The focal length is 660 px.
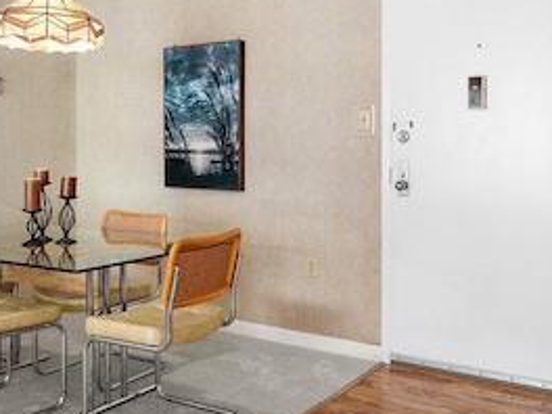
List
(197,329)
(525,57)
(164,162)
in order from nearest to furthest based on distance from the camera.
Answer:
(197,329) < (525,57) < (164,162)

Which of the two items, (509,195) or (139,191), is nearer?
(509,195)

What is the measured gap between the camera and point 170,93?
482 centimetres

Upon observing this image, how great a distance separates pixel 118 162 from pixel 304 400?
2.65 meters

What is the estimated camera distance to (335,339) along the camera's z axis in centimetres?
426

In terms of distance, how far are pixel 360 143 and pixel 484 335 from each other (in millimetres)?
1302

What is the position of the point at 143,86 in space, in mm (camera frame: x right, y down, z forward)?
(-1039, -947, 5050)

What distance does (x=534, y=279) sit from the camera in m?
3.55

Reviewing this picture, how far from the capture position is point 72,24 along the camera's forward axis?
315cm

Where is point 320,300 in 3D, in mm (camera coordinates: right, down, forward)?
(285, 585, 4310)

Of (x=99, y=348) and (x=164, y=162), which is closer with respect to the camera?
(x=99, y=348)

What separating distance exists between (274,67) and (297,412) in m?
2.21

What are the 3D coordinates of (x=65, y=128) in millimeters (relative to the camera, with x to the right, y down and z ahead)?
(-1758, -664, 5414)

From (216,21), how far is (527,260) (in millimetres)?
2597

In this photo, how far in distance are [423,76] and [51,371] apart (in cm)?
276

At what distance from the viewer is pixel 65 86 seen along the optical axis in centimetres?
539

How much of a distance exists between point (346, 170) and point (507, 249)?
1.06 meters

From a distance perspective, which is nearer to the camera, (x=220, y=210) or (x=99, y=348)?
(x=99, y=348)

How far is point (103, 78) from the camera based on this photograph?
5.30m

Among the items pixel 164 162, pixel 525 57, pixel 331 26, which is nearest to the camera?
pixel 525 57

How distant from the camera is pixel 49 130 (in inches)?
207

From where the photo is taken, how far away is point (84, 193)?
547 centimetres

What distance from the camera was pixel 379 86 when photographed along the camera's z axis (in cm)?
396
